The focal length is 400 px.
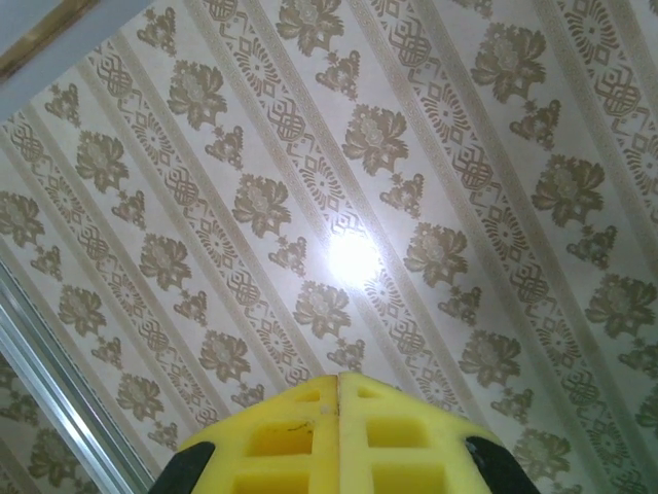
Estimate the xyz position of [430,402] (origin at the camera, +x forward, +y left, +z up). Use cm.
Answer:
(46.5, -11.4, -18.1)

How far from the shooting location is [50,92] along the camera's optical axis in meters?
0.44

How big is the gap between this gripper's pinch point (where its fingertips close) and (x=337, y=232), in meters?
0.34

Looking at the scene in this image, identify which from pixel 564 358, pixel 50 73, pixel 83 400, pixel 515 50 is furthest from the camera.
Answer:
pixel 50 73

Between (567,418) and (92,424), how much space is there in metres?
0.58

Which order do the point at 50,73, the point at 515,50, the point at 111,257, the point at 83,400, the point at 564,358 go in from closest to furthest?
the point at 515,50 < the point at 564,358 < the point at 111,257 < the point at 83,400 < the point at 50,73

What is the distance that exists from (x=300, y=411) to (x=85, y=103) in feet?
1.62

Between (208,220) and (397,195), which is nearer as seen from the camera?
(397,195)

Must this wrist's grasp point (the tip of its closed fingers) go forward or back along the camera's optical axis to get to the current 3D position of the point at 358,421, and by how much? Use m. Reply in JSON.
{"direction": "back", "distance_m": 0.024}

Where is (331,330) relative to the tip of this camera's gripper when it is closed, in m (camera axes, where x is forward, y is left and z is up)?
(0.369, 0.003, -0.061)

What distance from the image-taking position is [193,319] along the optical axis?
486mm

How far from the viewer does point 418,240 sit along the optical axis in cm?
42.2

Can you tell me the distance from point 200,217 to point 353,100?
21.1 centimetres

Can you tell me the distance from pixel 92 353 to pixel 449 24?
0.57 m

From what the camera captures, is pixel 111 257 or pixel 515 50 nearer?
pixel 515 50

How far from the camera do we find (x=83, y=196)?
46.9 centimetres

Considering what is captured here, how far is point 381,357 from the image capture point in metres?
0.46

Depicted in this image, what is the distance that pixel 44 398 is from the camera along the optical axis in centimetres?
49.9

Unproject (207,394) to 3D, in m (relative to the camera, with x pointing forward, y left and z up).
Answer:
(0.509, 0.160, -0.188)

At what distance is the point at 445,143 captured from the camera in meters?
0.40

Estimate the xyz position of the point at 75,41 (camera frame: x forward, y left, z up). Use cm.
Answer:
(157.3, 102.0, 81.7)

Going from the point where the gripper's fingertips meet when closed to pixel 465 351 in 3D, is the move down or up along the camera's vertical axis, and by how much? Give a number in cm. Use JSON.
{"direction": "down", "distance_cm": 8.1}

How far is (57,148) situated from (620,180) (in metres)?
0.60

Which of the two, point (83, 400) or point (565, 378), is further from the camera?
point (83, 400)

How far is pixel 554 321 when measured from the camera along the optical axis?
0.42 meters

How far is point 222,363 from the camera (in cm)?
49.5

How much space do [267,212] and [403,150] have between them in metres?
0.16
